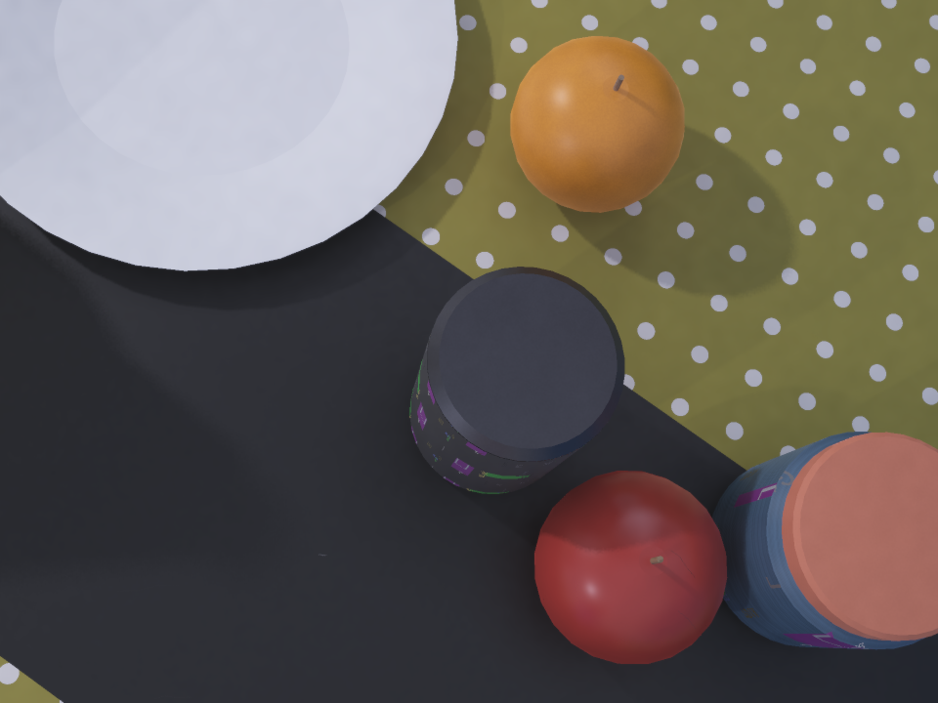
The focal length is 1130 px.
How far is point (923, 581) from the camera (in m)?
0.424
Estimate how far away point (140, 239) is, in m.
0.506
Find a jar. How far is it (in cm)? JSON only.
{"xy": [835, 543], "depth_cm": 42.4}
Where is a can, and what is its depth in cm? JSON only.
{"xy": [515, 379], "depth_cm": 41.3}
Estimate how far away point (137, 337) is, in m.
0.511
